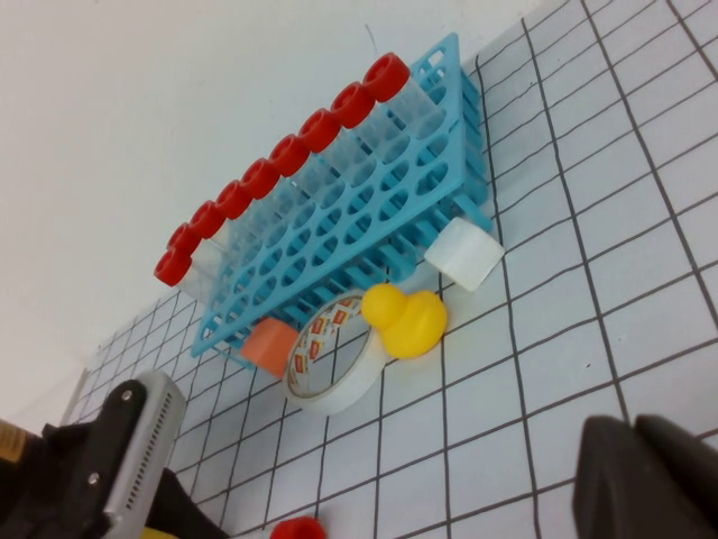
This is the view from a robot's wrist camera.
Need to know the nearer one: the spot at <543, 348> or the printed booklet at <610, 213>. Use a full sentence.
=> I don't see a printed booklet.
Give a pixel on the rack, and its distance along the optical axis in mm.
=> <337, 236>, 447 millimeters
